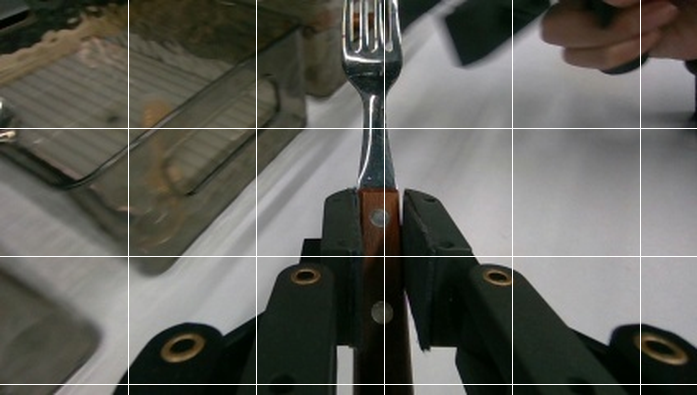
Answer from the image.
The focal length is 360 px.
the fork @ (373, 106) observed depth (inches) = 4.5
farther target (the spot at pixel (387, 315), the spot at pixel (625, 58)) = spot at pixel (625, 58)
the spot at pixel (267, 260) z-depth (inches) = 7.8
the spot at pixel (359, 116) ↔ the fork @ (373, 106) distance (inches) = 6.5
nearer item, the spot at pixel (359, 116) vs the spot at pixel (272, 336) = spot at pixel (272, 336)
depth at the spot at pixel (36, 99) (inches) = 11.0
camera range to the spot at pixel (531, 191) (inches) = 9.2
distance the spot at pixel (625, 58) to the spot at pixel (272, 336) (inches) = 10.0
